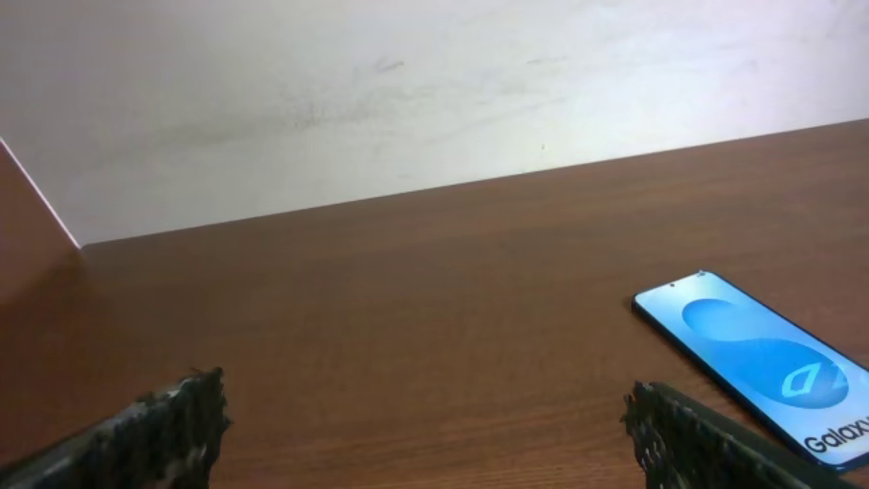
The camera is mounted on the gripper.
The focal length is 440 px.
remaining gripper advance to the phone at (801,386) (cm): 12.7
the phone at (801,386) sideways correction (cm; count right as positive): 21.9
